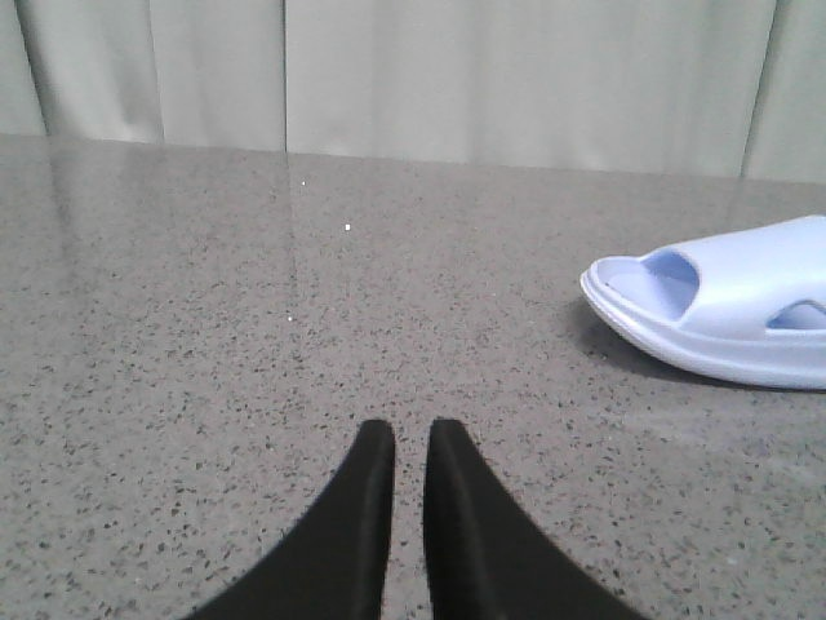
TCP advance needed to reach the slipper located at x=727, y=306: 0.160 meters.
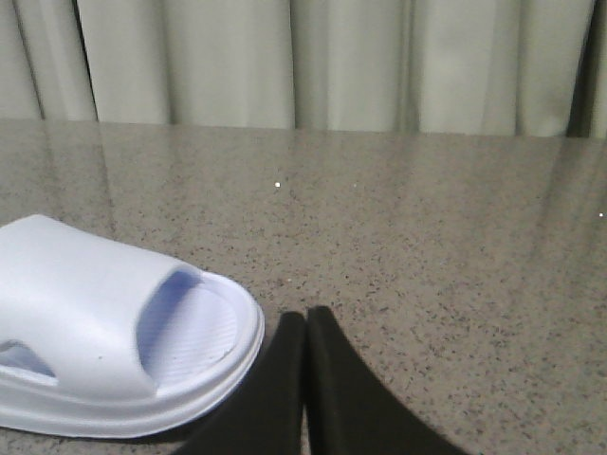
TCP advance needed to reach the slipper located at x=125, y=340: 0.055 meters.
